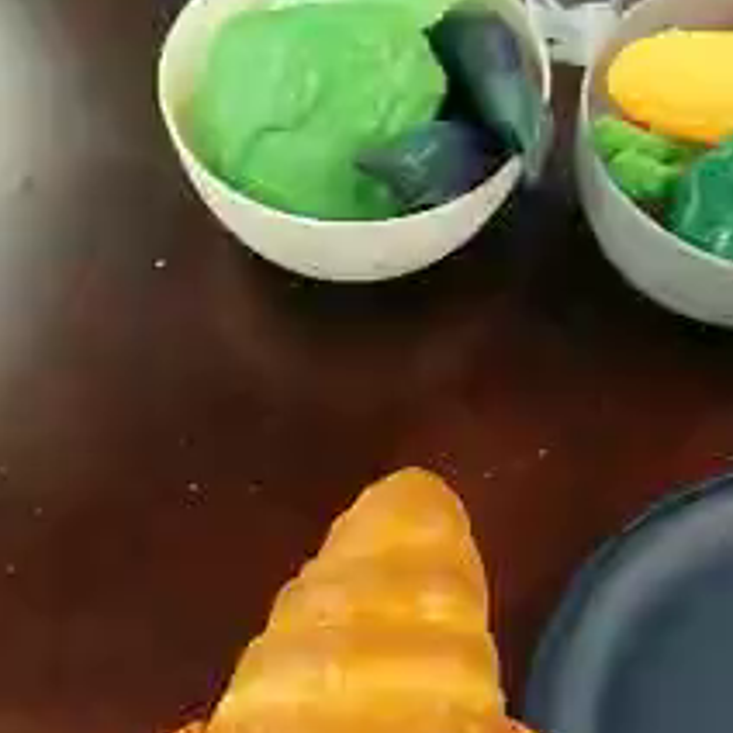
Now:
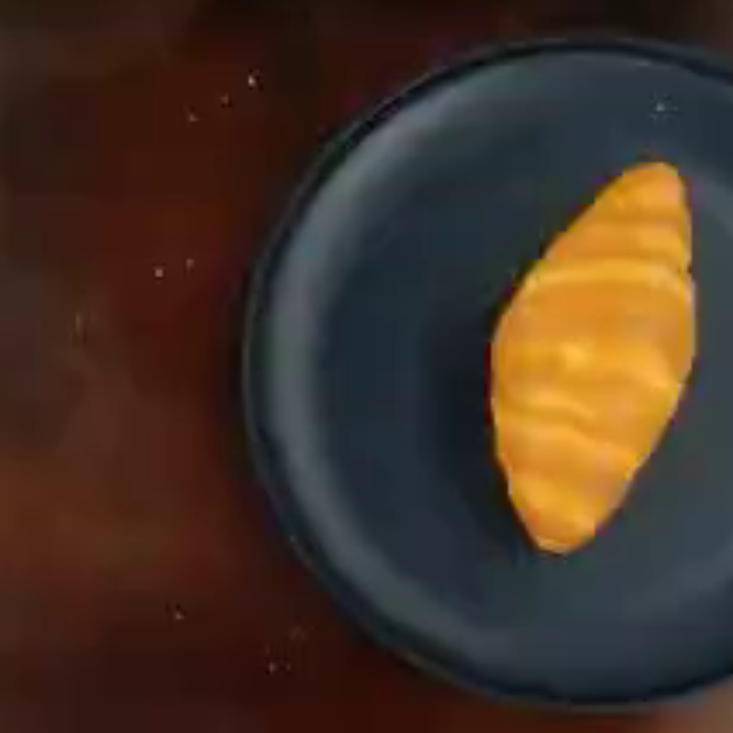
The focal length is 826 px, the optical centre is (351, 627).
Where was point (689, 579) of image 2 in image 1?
out of view
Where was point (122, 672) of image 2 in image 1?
out of view
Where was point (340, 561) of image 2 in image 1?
out of view
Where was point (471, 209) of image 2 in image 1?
out of view
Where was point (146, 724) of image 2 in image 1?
out of view
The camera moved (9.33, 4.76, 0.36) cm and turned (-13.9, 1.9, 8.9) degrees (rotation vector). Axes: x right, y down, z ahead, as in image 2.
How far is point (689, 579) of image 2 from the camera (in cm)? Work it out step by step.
Match in image 1: out of view, so can't triangulate
Depth: about 31.2 cm
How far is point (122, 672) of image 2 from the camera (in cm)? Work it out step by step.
Match in image 1: out of view, so can't triangulate
Depth: about 31.9 cm
